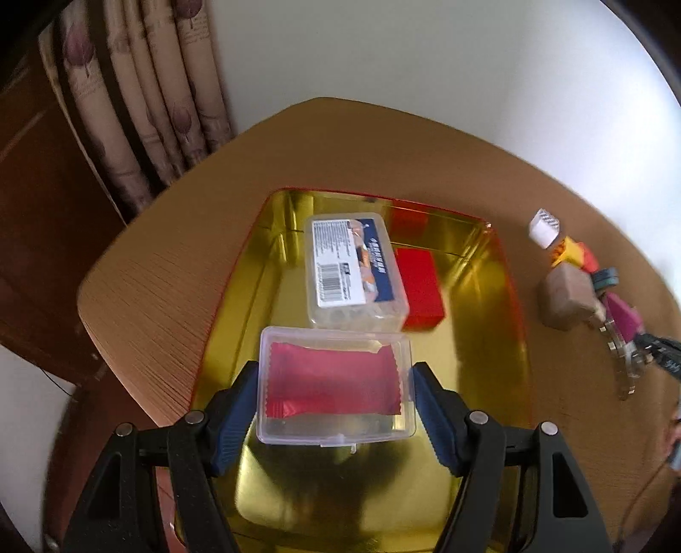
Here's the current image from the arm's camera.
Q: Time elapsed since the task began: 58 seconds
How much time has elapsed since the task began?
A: 58 seconds
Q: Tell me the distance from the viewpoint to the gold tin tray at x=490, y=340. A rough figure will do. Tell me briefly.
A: Maybe 165 mm.
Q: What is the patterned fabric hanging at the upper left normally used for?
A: Covering a window
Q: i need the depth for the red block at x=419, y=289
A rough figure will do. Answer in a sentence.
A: It's 182 mm away.
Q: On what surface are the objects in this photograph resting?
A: A brown table
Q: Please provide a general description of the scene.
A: A gripper with black and blue fingers holds a clear plastic box containing a reddish-pink packet above a gold-coloured tray. Another clear box with a printed label and a red block lie in the tray, which rests on a brown table. Several small colourful objects are gathered on the right side of the table, and patterned curtains hang at the upper left.
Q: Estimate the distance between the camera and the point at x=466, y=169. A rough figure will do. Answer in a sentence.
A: It's about 314 mm away.
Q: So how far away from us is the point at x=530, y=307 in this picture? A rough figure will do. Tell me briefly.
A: 201 mm or so.
